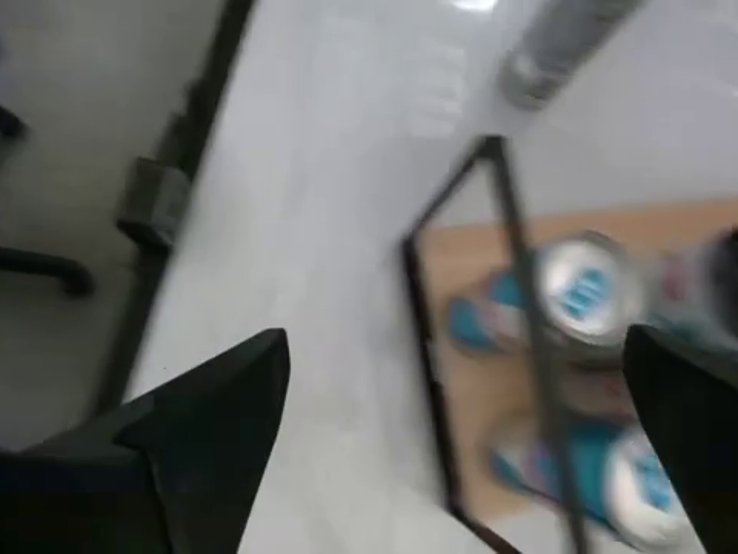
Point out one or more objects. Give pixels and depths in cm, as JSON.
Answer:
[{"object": "rail", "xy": [540, 339], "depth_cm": 20.2}]

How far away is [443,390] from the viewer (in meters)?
0.333

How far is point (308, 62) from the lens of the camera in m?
0.411

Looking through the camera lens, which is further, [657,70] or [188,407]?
[657,70]

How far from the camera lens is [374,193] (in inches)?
15.59

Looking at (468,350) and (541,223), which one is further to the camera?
(541,223)

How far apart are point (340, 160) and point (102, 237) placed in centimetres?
89.8

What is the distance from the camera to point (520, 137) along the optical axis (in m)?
0.430

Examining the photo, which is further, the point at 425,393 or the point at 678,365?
the point at 425,393

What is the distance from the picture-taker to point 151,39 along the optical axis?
1.224 meters

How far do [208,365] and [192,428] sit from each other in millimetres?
18

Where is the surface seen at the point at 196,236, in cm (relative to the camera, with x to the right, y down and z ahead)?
(-12.3, -2.9, 36.6)

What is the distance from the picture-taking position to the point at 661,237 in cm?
38.3

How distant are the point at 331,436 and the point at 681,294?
0.787 ft

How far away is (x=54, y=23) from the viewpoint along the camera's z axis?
1.194 metres

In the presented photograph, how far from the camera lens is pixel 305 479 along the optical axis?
343mm

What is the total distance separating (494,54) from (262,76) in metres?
0.208

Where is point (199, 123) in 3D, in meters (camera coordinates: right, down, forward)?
(-0.126, -0.114, 0.380)
